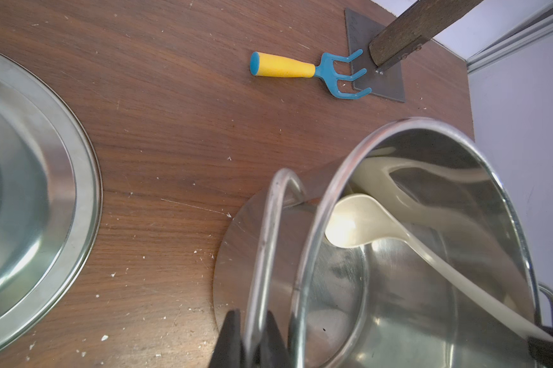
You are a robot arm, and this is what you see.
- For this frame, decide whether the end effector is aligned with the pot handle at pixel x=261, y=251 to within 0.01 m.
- no
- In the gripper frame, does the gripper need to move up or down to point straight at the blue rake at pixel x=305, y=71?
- up
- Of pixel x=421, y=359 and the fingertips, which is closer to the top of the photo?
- the fingertips
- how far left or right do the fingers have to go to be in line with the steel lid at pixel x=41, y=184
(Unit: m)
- left by 0.185 m
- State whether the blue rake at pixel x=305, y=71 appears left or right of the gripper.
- right
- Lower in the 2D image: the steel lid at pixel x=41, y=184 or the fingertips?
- the fingertips
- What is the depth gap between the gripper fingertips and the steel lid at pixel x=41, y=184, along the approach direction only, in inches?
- 4.3 in
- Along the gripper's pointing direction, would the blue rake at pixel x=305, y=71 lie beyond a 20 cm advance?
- yes
